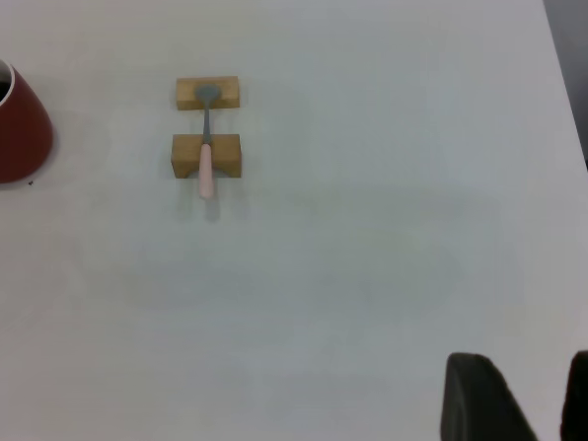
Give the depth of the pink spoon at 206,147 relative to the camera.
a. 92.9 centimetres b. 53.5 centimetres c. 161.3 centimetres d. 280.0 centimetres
b. 53.5 centimetres
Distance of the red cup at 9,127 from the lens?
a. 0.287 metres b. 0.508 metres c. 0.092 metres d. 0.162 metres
b. 0.508 metres
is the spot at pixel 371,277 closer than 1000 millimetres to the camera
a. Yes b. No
a. Yes
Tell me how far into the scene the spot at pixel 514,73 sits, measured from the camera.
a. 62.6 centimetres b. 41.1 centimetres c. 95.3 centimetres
a. 62.6 centimetres
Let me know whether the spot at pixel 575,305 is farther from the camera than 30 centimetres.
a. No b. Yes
b. Yes
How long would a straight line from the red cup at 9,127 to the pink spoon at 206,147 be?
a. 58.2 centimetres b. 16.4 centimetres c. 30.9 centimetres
b. 16.4 centimetres
